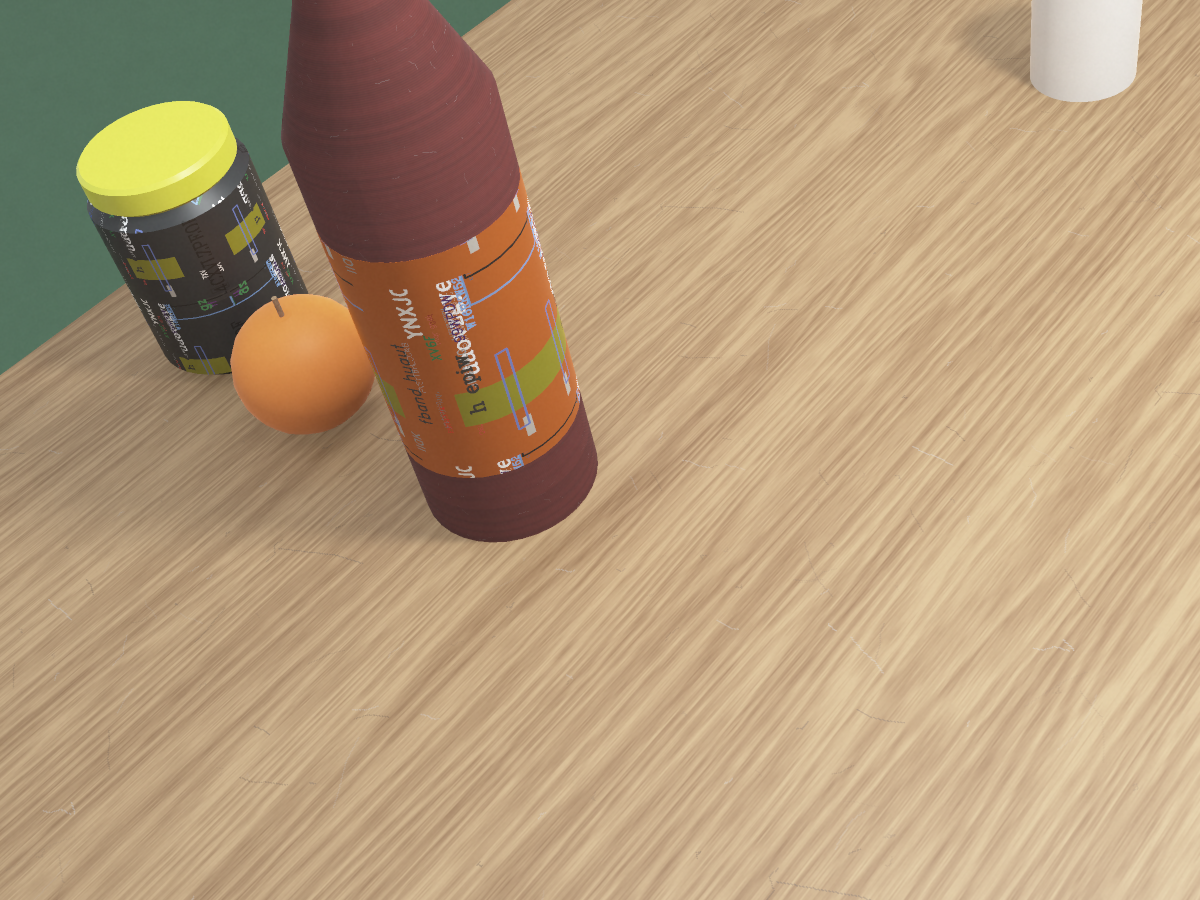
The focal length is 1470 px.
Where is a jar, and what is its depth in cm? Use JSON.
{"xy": [187, 228], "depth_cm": 64.9}
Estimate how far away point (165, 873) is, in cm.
52.7
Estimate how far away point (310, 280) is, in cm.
75.6
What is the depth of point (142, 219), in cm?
64.7
